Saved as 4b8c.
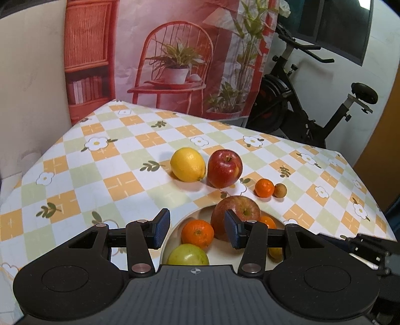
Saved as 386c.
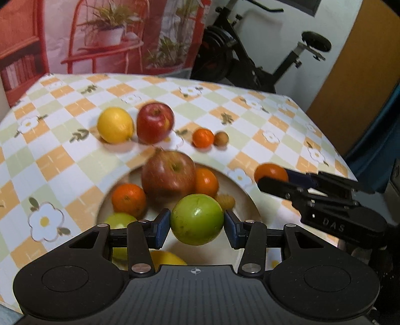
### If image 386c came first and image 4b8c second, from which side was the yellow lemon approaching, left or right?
Left

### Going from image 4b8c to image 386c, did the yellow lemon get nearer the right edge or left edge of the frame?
Left edge

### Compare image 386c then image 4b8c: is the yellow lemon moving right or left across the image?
Right

